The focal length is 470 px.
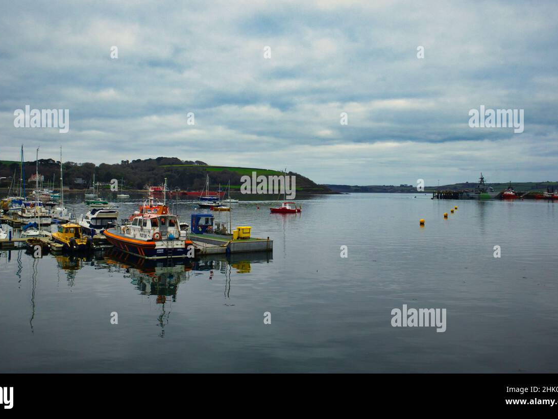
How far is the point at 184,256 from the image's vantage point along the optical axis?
42.1 m

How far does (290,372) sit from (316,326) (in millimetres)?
5944

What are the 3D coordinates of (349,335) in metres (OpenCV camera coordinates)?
(3.19, 5.74, 21.49)

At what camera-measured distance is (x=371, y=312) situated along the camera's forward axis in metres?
25.6

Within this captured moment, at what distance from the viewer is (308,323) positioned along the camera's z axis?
916 inches

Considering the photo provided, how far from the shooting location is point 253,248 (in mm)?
47545

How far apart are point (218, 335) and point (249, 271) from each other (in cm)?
1745

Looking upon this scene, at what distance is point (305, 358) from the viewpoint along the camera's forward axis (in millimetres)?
18451

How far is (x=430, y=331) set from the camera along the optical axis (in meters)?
22.4

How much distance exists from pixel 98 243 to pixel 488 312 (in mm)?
39981

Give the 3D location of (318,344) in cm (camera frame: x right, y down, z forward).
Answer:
(167, 575, 2020)

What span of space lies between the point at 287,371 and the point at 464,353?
24.8 ft

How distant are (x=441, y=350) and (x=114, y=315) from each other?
15.9m

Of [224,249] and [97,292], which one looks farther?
[224,249]

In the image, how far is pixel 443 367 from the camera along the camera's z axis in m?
17.8

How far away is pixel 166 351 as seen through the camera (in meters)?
19.0

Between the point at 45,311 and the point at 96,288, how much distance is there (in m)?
6.30
